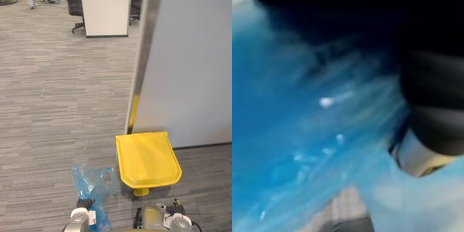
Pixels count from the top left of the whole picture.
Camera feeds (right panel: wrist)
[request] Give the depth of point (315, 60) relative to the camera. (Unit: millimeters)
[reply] Roughly 100 millimeters
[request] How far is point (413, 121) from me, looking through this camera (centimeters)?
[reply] Roughly 7.1 centimeters
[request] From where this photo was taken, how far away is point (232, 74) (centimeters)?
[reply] Roughly 12.7 centimeters
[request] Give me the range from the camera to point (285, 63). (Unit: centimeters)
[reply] Roughly 10.4 centimeters
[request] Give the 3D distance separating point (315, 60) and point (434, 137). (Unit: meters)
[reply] Roughly 0.057 meters
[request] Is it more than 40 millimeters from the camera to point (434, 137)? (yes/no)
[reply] Yes
